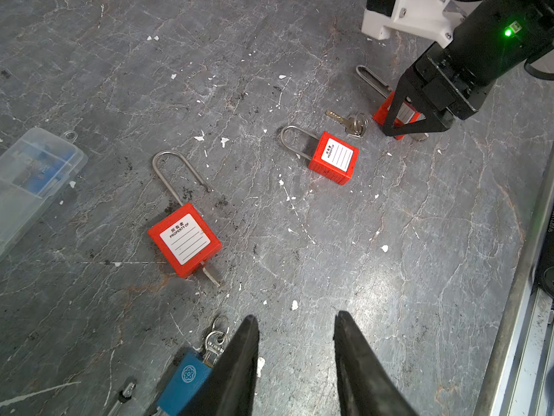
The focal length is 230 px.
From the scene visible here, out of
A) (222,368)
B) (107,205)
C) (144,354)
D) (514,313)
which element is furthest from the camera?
(514,313)

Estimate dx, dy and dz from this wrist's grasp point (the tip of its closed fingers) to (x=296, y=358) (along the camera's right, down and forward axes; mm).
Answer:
(10, 75, 111)

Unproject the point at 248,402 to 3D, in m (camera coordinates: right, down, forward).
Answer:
(-0.009, 0.062, 0.084)

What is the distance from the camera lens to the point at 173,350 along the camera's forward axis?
197 mm

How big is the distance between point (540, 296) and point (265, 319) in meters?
0.330

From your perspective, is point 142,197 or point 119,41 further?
point 119,41

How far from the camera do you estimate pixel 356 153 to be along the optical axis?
0.247 metres

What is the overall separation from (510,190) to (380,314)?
0.262 meters

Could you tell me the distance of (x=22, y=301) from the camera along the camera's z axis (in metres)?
0.193

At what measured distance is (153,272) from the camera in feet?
0.687

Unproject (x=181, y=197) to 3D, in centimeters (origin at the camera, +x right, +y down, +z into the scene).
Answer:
(-8.9, -1.0, 22.9)

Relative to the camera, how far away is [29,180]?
7.81 inches

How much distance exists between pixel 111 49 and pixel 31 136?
0.118 metres

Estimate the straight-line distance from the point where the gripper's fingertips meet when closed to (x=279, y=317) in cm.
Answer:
12.6

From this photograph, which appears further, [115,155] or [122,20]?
[122,20]

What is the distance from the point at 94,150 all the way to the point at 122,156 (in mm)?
24

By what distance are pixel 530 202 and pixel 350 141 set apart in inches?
10.75

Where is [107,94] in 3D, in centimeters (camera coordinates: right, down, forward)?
(-16.7, -10.6, 24.4)

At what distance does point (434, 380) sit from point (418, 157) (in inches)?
8.96

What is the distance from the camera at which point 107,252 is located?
8.21 inches

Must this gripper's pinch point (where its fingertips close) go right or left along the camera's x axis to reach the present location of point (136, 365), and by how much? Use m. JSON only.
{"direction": "left", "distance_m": 0.112}

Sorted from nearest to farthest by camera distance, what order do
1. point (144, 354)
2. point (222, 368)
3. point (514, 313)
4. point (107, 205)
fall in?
1. point (222, 368)
2. point (144, 354)
3. point (107, 205)
4. point (514, 313)

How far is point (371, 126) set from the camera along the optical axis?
11.21 inches

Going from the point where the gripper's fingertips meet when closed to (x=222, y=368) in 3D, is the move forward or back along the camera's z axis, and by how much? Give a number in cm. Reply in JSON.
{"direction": "back", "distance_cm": 2.2}

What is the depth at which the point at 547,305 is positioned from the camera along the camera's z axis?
25.5cm

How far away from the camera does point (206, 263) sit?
21.7 cm
